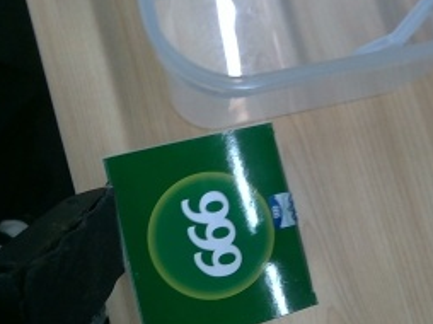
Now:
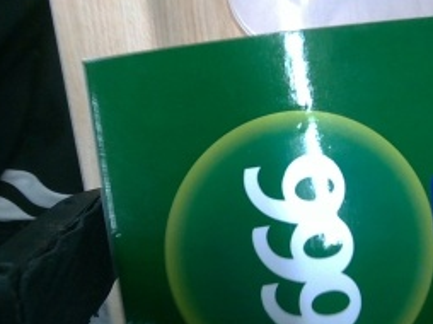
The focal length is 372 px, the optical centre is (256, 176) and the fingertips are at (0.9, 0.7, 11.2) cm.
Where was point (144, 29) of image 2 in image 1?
[116, 119]
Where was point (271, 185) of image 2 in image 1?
[194, 207]
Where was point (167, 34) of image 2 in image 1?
[131, 121]
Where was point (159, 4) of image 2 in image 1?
[125, 103]
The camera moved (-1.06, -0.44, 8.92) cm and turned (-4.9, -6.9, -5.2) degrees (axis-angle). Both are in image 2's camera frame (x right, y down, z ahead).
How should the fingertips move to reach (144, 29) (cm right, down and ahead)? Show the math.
Match in image 1: (116, 119)
Lens distortion: small
Corrected for the turn = (116, 119) rotated by (4.9, 6.9, 5.2) degrees = (170, 78)
Shift in y = 78 - 29 = 49 px
Pixels from centre = 78 - 176 = -98 px
Depth = (focal length * move down - pixels from centre * move ahead) / shift = (372 * (-0.44) - (-98) * 8.92) / 49 = (-163.68 - (-874.16)) / 49 = 710.48 / 49 = 14.5 cm
Right of the camera = (x - centre x) * depth / focal length = (144 - 256) * 14.5 / 372 = -4.4 cm
Down from the camera = (y - centre y) * depth / focal length = (29 - 176) * 14.5 / 372 = -5.7 cm
Offset = (right, down, depth) - fingertips = (-4.4, -5.7, 14.5) - (0.9, 0.7, 11.2) = (-5.3, -6.4, 3.3) cm
Between the fingers? no
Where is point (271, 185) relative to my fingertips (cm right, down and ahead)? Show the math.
Match in image 1: (194, 207)
Lens distortion: small
Corrected for the turn = (194, 207) rotated by (4.9, 6.9, 5.2) degrees = (238, 171)
Shift in x = 238 - 271 = -33 px
Pixels from centre = 238 - 256 = -18 px
Depth = (focal length * move right - pixels from centre * move ahead) / shift = (372 * (-1.06) - (-18) * 8.92) / (-33) = (-394.32 - (-160.56)) / (-33) = -233.76 / (-33) = 7.1 cm
Right of the camera = (x - centre x) * depth / focal length = (271 - 256) * 7.1 / 372 = 0.3 cm
Down from the camera = (y - centre y) * depth / focal length = (185 - 176) * 7.1 / 372 = 0.2 cm
Offset = (right, down, depth) - fingertips = (0.3, 0.2, 7.1) - (0.9, 0.7, 11.2) = (-0.6, -0.5, -4.1) cm
Between the fingers? maybe
